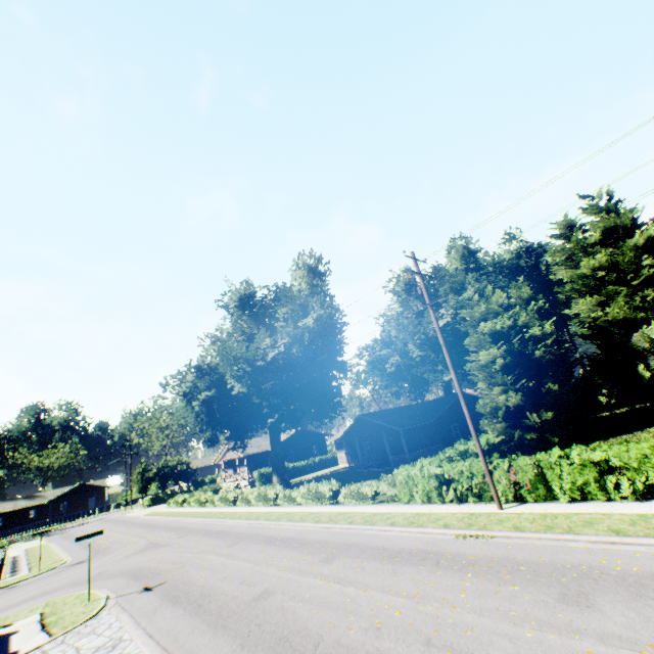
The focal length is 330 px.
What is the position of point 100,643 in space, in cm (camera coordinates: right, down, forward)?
(-665, 929, 960)

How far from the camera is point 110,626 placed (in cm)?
1056

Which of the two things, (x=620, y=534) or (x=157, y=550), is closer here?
(x=620, y=534)

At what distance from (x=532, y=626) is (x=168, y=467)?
64747 millimetres

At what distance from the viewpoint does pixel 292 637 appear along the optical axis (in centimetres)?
771

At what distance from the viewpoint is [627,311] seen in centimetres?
3550

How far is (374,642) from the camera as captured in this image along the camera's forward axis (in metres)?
6.84

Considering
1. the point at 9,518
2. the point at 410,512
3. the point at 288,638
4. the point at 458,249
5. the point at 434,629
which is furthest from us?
the point at 9,518

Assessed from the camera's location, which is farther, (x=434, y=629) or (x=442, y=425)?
(x=442, y=425)

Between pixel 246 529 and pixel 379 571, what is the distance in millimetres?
13127

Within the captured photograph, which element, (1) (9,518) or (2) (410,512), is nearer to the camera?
(2) (410,512)

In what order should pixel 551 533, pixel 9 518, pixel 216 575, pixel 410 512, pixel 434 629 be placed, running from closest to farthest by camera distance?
1. pixel 434 629
2. pixel 551 533
3. pixel 216 575
4. pixel 410 512
5. pixel 9 518

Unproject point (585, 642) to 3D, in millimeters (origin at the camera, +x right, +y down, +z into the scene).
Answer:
(4420, 5400, 5602)

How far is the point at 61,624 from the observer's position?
11.5 m

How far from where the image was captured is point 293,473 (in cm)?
4650

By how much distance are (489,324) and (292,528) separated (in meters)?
19.7

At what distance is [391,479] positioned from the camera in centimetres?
1861

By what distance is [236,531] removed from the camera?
66.9 feet

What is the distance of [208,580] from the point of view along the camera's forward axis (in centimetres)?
1277

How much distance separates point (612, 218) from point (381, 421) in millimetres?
34426

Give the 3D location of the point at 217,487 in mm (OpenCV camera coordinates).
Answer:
(-16629, 24363, 49500)

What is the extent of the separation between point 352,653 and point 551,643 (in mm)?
3714

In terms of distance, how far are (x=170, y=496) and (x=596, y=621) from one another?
6422cm
